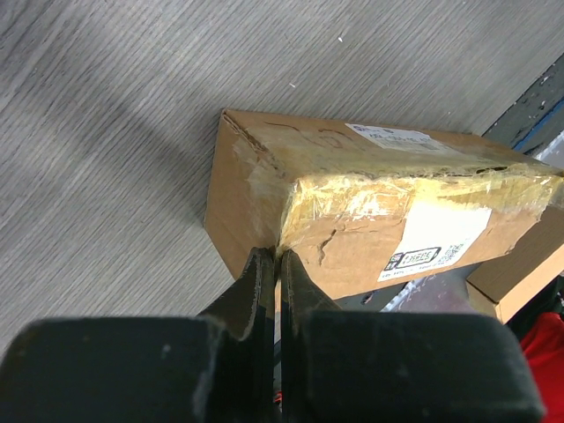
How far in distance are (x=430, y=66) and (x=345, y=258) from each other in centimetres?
15.0

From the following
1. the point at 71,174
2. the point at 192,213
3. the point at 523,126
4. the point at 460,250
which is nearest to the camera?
the point at 71,174

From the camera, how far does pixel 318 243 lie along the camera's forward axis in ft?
0.457

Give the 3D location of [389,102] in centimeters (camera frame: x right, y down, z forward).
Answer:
(6.8, -7.1, 22.2)

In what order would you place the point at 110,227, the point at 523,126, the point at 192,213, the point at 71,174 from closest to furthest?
the point at 71,174
the point at 110,227
the point at 192,213
the point at 523,126

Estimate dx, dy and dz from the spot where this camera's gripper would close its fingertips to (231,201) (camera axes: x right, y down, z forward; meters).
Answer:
(-0.021, -0.024, 0.014)

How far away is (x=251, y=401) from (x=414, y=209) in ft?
0.413

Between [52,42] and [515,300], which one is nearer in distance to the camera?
[52,42]

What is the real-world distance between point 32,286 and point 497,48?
327 mm

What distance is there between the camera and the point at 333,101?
0.200 m

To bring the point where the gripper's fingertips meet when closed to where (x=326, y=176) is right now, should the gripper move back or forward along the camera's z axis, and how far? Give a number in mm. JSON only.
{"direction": "back", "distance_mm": 23}

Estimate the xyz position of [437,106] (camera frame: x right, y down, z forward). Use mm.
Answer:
(112, -78, 248)

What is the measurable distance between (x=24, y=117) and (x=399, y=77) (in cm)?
19.7

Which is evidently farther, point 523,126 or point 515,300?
point 515,300

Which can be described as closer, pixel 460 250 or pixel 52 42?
pixel 52 42

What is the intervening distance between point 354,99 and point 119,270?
6.58 inches

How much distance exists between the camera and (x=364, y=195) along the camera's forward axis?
13.8 centimetres

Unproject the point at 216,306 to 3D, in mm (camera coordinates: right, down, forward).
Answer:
(-16, 23, 85)

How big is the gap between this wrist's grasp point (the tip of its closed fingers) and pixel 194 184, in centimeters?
6.5

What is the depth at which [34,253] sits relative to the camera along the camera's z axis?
161mm

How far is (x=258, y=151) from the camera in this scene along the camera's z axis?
5.43 inches

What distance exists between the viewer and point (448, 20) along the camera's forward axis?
0.209m

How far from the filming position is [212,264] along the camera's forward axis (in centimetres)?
22.2

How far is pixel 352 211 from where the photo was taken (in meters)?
0.140

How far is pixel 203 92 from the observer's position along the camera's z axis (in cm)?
15.9

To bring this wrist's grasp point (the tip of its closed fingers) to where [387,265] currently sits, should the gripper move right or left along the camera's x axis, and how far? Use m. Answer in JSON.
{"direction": "right", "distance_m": 0.058}

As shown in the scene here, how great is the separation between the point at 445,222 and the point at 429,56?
0.110m
